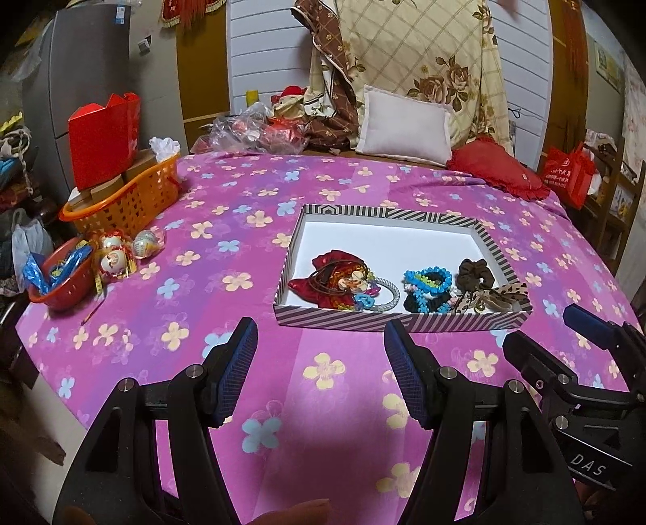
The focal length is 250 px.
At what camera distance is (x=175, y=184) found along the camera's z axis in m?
0.52

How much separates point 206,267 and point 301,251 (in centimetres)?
15.0

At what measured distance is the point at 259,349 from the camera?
252 mm

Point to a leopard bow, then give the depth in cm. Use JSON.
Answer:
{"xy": [505, 295], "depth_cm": 25.2}

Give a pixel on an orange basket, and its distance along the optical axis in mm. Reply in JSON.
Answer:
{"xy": [125, 198], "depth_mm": 368}

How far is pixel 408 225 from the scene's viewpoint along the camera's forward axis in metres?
0.42

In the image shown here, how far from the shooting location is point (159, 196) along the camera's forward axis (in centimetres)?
48.3

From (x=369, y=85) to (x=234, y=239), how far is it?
3.304 ft

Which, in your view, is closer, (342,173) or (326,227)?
(326,227)

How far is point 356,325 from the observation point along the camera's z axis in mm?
262

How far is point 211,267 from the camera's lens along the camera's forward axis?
35.4cm

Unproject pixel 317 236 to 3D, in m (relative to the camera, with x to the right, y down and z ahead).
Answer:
(-0.003, -0.047, 0.408)

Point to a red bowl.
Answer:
(61,279)

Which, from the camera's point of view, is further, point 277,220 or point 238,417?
point 277,220

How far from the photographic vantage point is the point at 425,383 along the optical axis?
0.235ft

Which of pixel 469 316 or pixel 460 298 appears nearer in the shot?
pixel 469 316

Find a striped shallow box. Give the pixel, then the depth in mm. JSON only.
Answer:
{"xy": [388, 215], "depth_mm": 418}

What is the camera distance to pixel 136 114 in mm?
361

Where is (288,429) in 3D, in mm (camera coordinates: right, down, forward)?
(-27, 148, 187)

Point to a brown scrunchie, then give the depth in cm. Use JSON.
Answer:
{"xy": [475, 273], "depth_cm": 30.4}

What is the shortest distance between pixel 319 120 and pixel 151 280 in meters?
0.89

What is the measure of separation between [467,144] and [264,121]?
0.88 meters

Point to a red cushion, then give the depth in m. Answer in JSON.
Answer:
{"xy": [497, 174], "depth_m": 0.666}
